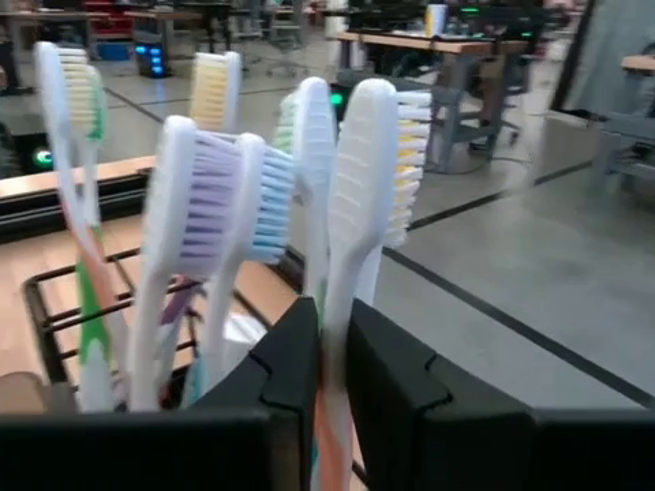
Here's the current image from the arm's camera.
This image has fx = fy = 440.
[request] Looking at this photo, what's the depth of the point at 562,255, in feet? Leave out the unit.
[reply] 7.2
[request] Looking at this photo, what's the depth of the white toothbrush at 347,233, in feet? Leave out the unit.
[reply] 0.3
[request] Looking at this photo, what's the depth of the point at 557,101, in feet? Leave out the unit.
[reply] 16.1
[request] Looking at this photo, what's the depth of the point at 554,313, in feet? Leave out the unit.
[reply] 5.9
[request] Looking at this photo, what's the depth of the point at 485,177, in feet? Leave out the unit.
[reply] 10.1
[request] Looking at this photo, what's the depth of the point at 74,420, in feet? Leave out the unit.
[reply] 0.1
[request] What's the straight distance from the white toothbrush at 347,233 over to the point at 554,313, in feet? Leave out the unit.
[reply] 6.3
[request] How far do you reckon the point at 595,383 is from the point at 74,420, in feet? Leave out the unit.
[reply] 5.6
